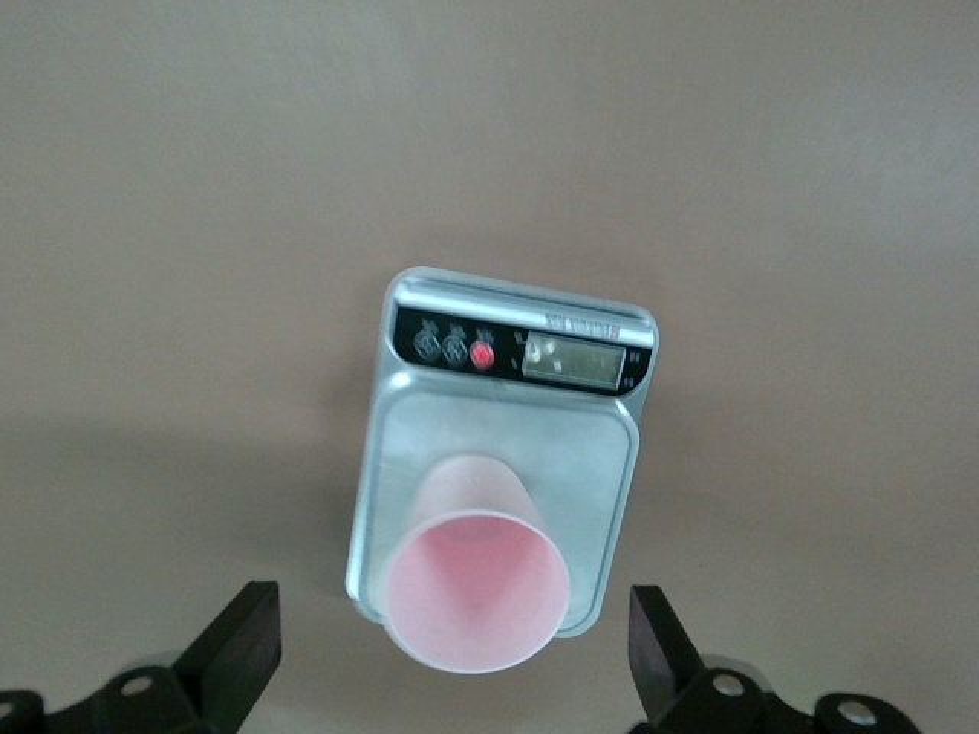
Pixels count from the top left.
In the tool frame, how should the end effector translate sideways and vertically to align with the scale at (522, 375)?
Right by 2.5 centimeters, then up by 4.8 centimeters.
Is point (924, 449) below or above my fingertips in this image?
Above.
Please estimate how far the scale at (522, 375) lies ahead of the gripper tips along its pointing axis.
Approx. 15.8 centimeters.
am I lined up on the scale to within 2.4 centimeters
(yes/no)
No
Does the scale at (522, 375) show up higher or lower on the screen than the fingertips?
Higher.
